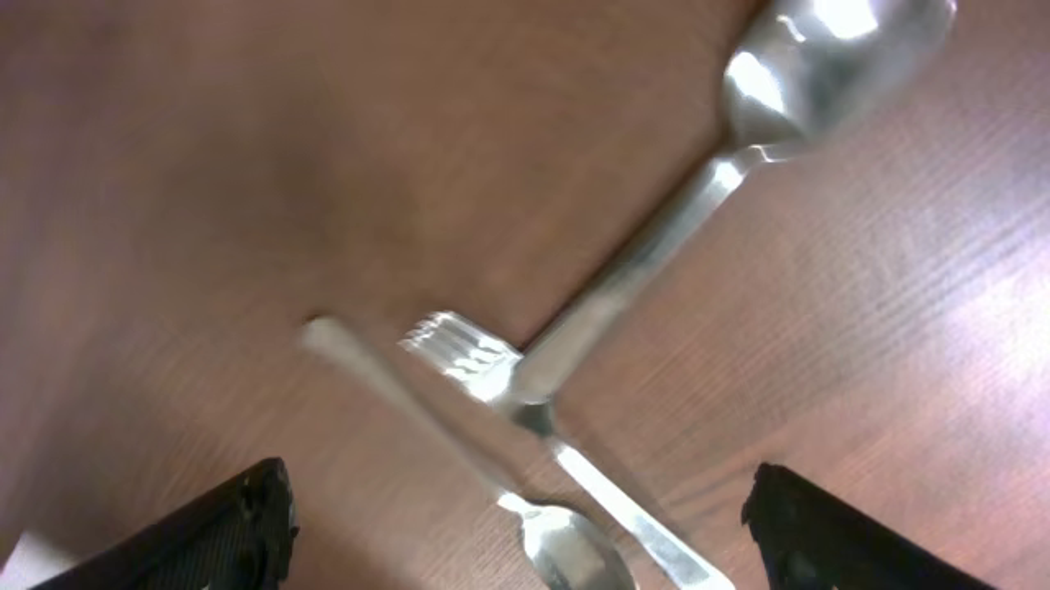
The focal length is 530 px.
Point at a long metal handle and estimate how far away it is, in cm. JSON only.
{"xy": [555, 354], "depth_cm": 22.2}
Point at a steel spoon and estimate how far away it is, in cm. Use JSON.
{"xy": [575, 556], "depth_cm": 24.9}
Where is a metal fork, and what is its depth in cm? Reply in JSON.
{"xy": [476, 359], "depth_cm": 22.9}
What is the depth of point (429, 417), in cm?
24.1
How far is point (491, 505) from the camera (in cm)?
24.9
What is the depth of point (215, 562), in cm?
7.2
